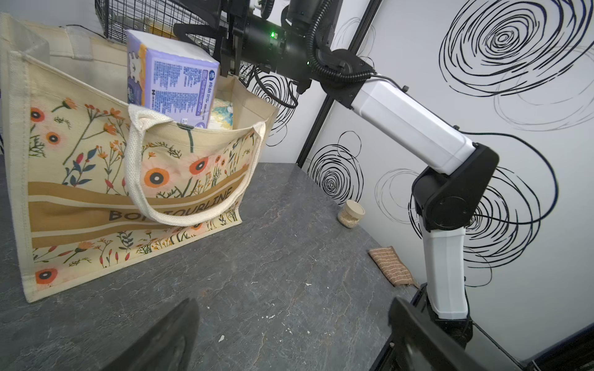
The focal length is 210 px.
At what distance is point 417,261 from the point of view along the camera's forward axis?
0.75 meters

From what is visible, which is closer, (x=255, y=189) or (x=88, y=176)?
(x=88, y=176)

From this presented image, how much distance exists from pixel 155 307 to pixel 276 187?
0.51 metres

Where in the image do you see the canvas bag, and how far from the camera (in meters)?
(80, 205), 0.271 meters

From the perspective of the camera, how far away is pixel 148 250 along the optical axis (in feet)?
1.31

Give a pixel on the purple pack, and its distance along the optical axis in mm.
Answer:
(179, 83), 264 mm

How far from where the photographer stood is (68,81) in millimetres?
194

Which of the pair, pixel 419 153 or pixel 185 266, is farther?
pixel 185 266

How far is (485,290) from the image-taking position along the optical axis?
0.63 metres

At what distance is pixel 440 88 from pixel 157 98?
2.625 feet

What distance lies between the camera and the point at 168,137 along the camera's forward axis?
0.820 ft

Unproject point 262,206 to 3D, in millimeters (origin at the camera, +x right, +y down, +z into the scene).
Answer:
(-103, 56, 663)

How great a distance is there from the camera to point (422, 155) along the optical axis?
316mm

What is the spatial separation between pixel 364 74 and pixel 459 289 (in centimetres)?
40.0

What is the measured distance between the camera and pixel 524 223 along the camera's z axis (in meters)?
0.57

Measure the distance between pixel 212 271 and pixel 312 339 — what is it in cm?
23.3

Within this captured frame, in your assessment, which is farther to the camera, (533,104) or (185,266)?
(533,104)

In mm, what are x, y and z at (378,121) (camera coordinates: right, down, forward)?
(125, -93, 311)

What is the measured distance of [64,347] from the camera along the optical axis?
0.861 feet
